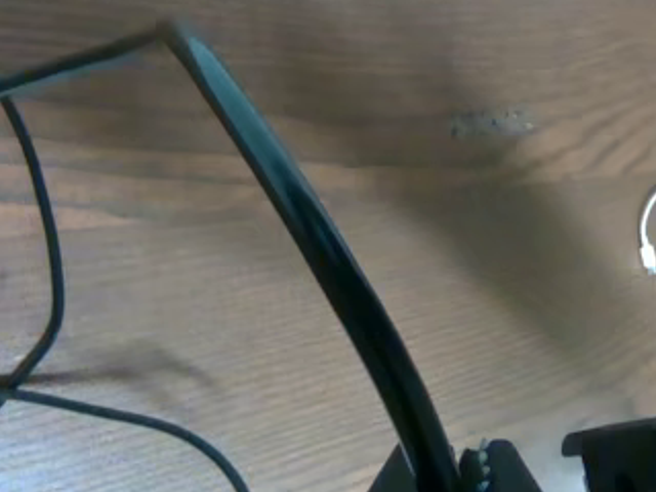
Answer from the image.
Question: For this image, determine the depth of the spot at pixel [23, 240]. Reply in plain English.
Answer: In camera coordinates, the spot at pixel [23, 240] has a depth of 31.7 centimeters.

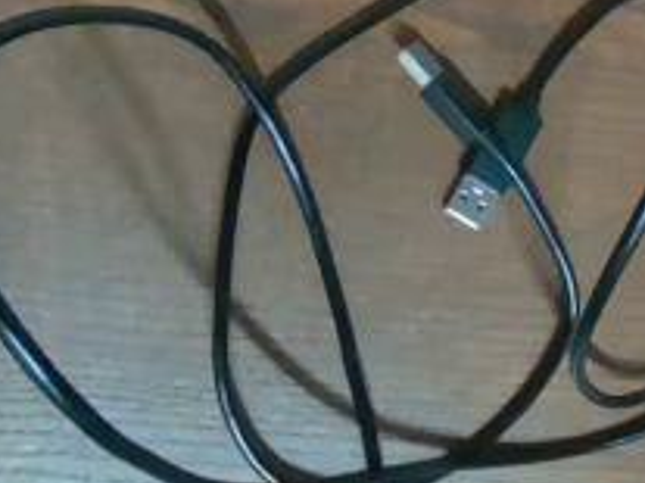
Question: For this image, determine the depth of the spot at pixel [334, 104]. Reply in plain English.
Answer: In camera coordinates, the spot at pixel [334, 104] has a depth of 30.7 centimeters.

